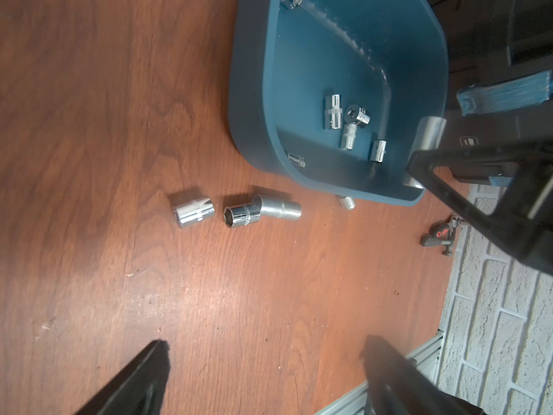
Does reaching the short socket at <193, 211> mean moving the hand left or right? left
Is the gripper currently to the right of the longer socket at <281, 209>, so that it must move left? nope
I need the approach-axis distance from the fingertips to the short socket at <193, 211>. ~7.9 cm
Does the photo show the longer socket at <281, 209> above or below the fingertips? above
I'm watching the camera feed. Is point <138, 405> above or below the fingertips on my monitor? below
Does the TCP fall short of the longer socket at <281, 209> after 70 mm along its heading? yep
